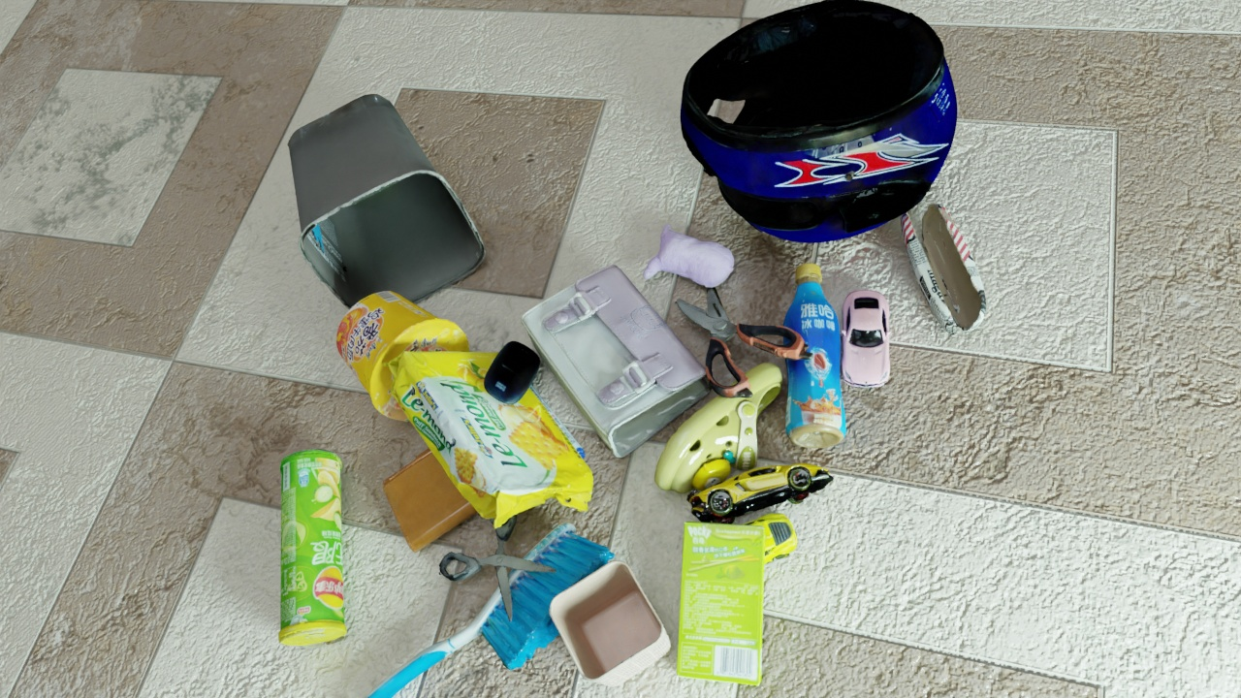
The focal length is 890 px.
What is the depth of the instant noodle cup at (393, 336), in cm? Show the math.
Edges: (458, 325), (378, 412)
Physical size across the view ≈ 14.5 cm
Size in pixels = √((458 − 378)² + (412 − 325)²) = 118 px
Distance from the camera = focal length × physical size ÷ size in pixels = 890 × 14.5 ÷ 118 = 109.4 cm
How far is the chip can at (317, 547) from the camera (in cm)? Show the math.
Edges: (313, 449), (312, 644)
Physical size across the view ≈ 22.5 cm
Size in pixels = √((313 − 312)² + (644 − 449)²) = 195 px
Distance from the camera = focal length × physical size ÷ size in pixels = 890 × 22.5 ÷ 195 = 102.7 cm
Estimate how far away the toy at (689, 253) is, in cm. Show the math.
Edges: (656, 253), (728, 277)
Physical size across the view ≈ 9.5 cm
Size in pixels = √((728 − 656)² + (277 − 253)²) = 76 px
Distance from the camera = focal length × physical size ÷ size in pixels = 890 × 9.5 ÷ 76 = 111.2 cm
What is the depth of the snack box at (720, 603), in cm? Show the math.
Edges: (727, 524), (718, 681)
Physical size across the view ≈ 16.1 cm
Size in pixels = √((727 − 718)² + (681 − 524)²) = 157 px
Distance from the camera = focal length × physical size ÷ size in pixels = 890 × 16.1 ÷ 157 = 91.3 cm
